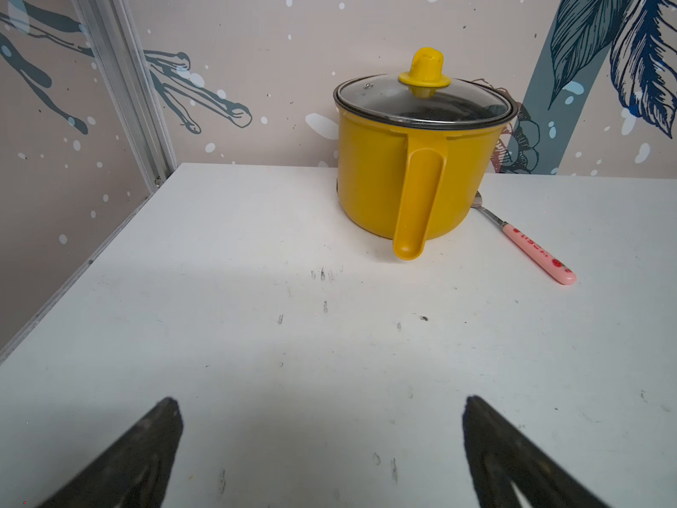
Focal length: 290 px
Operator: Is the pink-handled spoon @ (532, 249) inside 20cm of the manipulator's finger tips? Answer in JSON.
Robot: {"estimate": false}
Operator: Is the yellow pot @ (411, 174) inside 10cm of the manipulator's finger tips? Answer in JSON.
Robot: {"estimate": false}
